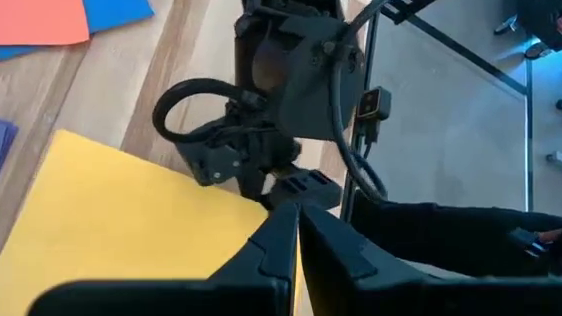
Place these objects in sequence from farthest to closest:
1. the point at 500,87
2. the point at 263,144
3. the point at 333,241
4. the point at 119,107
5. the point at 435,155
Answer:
the point at 500,87
the point at 435,155
the point at 119,107
the point at 263,144
the point at 333,241

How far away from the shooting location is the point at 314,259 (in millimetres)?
84

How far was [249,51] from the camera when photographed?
26.7cm

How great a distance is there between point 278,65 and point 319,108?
4.0cm

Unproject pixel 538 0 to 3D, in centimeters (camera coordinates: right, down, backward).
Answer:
(180.2, -110.3, -232.1)

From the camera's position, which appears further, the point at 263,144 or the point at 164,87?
the point at 164,87

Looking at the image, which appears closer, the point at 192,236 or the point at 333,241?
the point at 333,241

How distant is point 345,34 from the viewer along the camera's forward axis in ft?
0.704

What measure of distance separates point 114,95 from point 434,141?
72.67 inches

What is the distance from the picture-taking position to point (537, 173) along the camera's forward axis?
2.318m

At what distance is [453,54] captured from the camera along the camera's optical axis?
6.936 ft

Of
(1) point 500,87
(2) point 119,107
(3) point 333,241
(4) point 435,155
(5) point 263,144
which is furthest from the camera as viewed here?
(1) point 500,87

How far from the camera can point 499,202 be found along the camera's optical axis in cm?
205.5

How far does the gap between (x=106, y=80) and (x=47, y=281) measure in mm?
226

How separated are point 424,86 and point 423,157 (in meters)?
0.435

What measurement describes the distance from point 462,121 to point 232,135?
2.111 m

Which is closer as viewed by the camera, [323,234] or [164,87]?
[323,234]

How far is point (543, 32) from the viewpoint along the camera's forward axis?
7.976 feet

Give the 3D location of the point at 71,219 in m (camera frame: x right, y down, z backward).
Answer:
(-0.221, 0.065, -0.331)

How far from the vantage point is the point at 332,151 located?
0.509 metres

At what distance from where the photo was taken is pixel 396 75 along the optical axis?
182.8 cm

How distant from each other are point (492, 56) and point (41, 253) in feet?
9.133

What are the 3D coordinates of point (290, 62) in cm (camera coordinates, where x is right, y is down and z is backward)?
(0.6, -6.1, -20.7)
